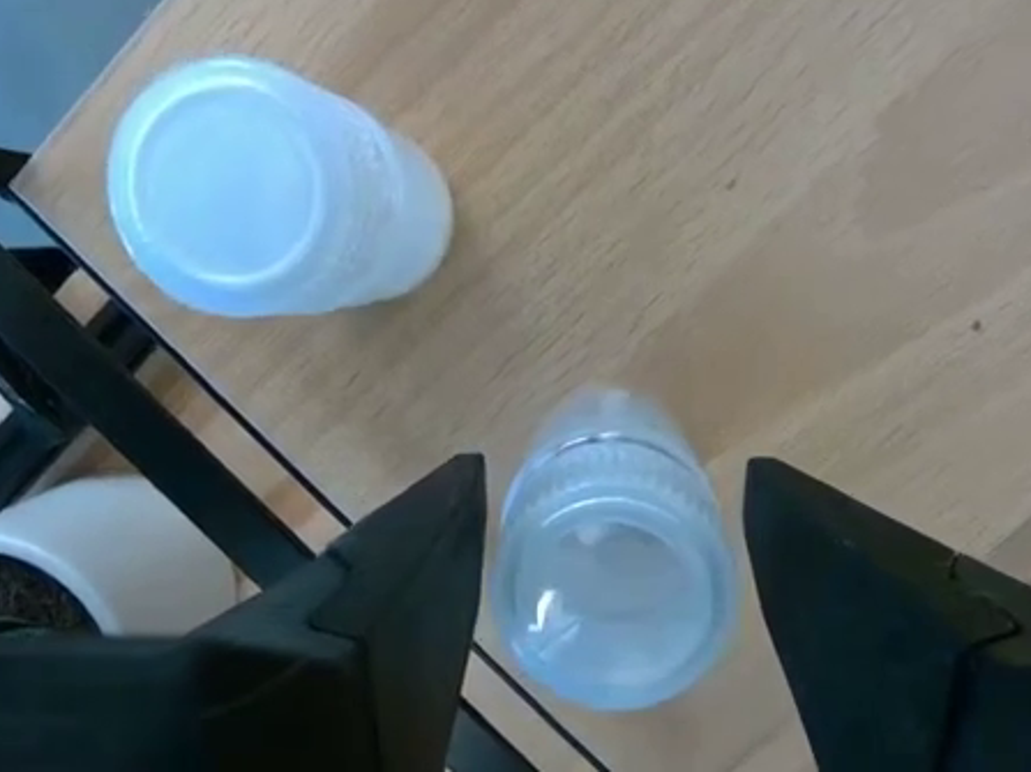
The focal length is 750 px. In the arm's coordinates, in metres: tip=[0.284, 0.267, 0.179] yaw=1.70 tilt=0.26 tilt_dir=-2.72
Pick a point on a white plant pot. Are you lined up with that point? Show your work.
White plant pot: pixel (98, 531)
Going straight down, the gripper lands at: (629, 492)
Error right in the image ≈ -0.190 m
Error up in the image ≈ -0.056 m
Image right, in the arm's axes = (cos(yaw), sin(yaw)) = (cos(1.70), sin(1.70)) = (-0.129, 0.992)
Image up, in the arm's axes = (-sin(yaw), cos(yaw)) = (-0.992, -0.129)
Move = error right × image right + error up × image up = -0.190 × (-0.129, 0.992) + (-0.056) × (-0.992, -0.129) = (0.080, -0.181) m
Target = tip + move = (0.284, 0.267) + (0.080, -0.181) = (0.364, 0.086) m
Length of the move = √(0.080² + (-0.181)²) = 0.198 m
Lined up (within 0.02 m)? 0.198 ≥ 0.02, so no
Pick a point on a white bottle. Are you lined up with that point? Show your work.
White bottle: pixel (282, 206)
Going straight down, the gripper lands at: (629, 492)
Error right in the image ≈ -0.042 m
Error up in the image ≈ 0.040 m
Image right, in the arm's axes = (cos(yaw), sin(yaw)) = (cos(1.70), sin(1.70)) = (-0.129, 0.992)
Image up, in the arm's axes = (-sin(yaw), cos(yaw)) = (-0.992, -0.129)
Move = error right × image right + error up × image up = -0.042 × (-0.129, 0.992) + 0.040 × (-0.992, -0.129) = (-0.034, -0.047) m
Target = tip + move = (0.284, 0.267) + (-0.034, -0.047) = (0.250, 0.220) m
Length of the move = √((-0.034)² + (-0.047)²) = 0.058 m
Lined up (within 0.02 m)? 0.058 ≥ 0.02, so no
